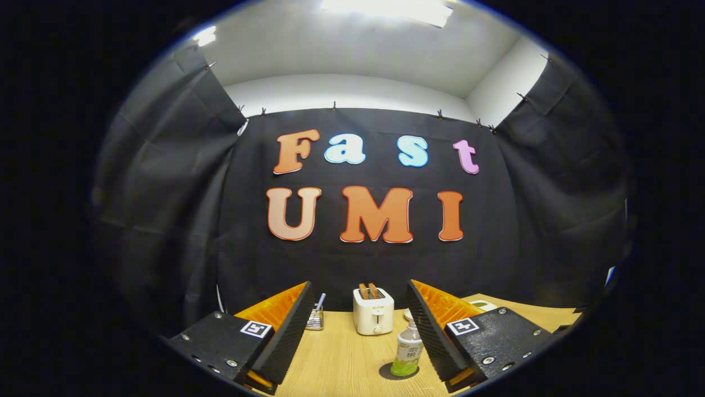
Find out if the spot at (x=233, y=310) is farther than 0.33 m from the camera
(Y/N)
Y.

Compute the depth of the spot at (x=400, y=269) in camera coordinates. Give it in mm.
~758 mm.

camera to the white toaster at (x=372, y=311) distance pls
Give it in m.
~0.440 m.

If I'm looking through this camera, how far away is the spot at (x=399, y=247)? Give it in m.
~0.795 m.

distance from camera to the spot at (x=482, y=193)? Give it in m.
~0.928 m.

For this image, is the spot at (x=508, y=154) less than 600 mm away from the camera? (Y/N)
N.

